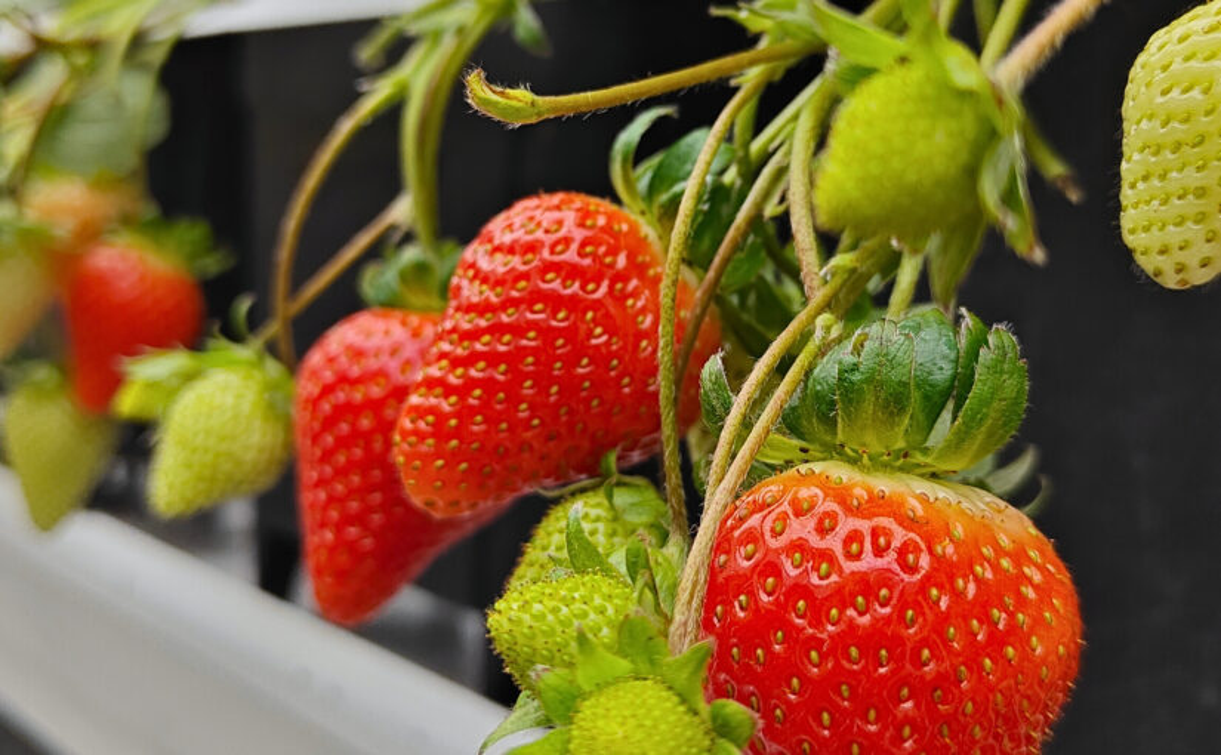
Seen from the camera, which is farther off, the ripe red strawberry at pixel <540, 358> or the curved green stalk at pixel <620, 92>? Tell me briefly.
The ripe red strawberry.
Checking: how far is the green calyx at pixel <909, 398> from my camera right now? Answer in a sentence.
Its depth is about 18.7cm.
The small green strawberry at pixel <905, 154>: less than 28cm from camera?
yes
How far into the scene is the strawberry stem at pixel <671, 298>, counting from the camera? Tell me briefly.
Maybe 19.7cm.
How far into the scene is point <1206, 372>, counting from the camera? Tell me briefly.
26.9cm or so.
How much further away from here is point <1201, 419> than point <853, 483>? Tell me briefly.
About 8.1cm.
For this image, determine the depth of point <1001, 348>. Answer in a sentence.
I'd estimate 18.9cm.
